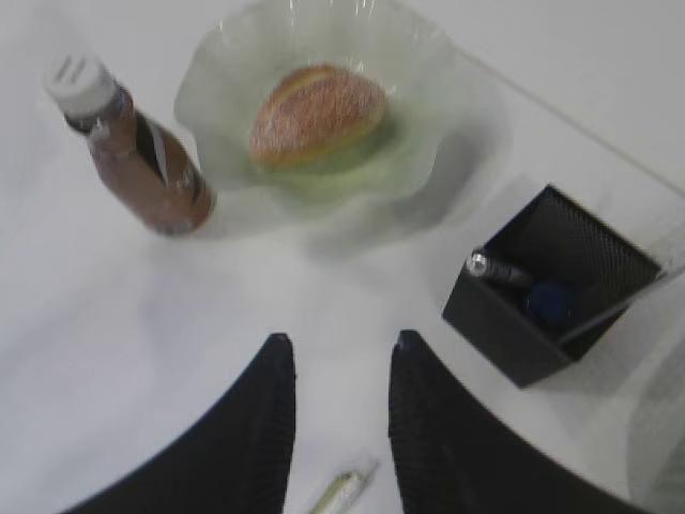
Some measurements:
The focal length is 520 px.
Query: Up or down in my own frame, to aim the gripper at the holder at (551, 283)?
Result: down
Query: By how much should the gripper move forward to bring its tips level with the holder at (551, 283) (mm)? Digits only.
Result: 203
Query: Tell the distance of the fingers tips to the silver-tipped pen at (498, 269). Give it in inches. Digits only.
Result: 7.0
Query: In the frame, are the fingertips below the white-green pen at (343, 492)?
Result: no
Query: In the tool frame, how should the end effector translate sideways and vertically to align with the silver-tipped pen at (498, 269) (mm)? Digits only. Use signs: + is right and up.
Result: (86, -57)
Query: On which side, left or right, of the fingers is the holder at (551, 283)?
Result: right
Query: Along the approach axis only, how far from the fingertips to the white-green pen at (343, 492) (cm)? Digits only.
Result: 12.9
